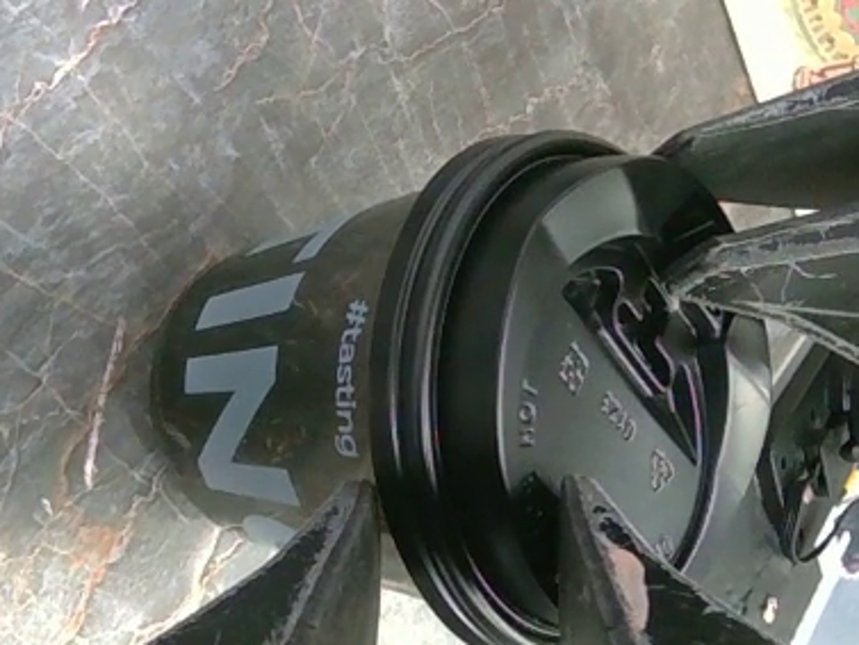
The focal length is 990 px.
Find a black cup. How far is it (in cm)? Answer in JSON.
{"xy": [450, 352], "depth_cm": 13.9}
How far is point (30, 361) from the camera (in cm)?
18.8
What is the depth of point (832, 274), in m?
0.163
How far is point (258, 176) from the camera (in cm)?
22.9
